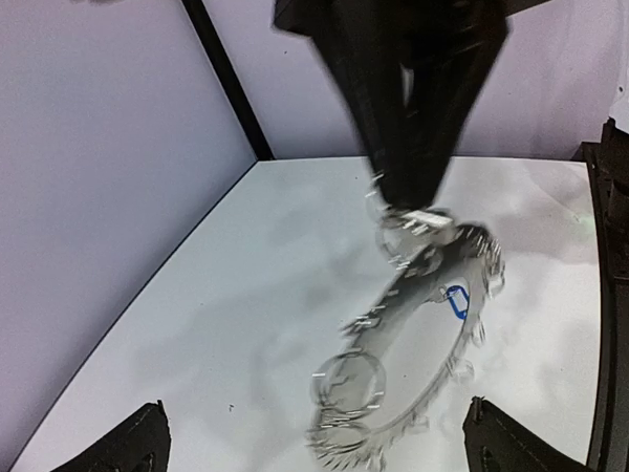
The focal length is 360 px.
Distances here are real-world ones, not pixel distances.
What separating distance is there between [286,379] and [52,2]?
2.318 ft

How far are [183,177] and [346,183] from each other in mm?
339

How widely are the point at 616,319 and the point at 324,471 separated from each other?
33.7 centimetres

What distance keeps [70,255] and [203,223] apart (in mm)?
280

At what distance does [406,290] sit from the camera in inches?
4.42

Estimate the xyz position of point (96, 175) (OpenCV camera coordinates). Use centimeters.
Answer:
(-38.7, -10.8, 55.4)

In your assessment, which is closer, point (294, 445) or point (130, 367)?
point (294, 445)

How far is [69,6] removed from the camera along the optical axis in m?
0.443

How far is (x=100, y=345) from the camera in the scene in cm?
53.9

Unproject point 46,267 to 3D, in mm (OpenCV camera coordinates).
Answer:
(-451, 54, 489)

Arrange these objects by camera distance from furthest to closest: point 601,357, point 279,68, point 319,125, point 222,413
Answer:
1. point 319,125
2. point 279,68
3. point 222,413
4. point 601,357

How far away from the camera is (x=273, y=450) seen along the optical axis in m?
0.320

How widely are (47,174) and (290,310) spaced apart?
1.501ft

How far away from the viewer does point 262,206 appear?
0.689 meters

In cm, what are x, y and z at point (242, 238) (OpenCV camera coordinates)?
(-12.6, 0.5, 62.5)

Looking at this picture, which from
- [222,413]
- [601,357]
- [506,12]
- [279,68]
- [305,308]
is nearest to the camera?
[506,12]

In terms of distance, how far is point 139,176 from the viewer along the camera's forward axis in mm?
630

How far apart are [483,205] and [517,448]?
0.470m

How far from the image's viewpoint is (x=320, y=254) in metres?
0.525

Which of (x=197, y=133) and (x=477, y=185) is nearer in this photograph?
(x=477, y=185)

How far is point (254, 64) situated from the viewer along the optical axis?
718 millimetres

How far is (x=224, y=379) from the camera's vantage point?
409 mm

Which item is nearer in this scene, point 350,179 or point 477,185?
point 477,185
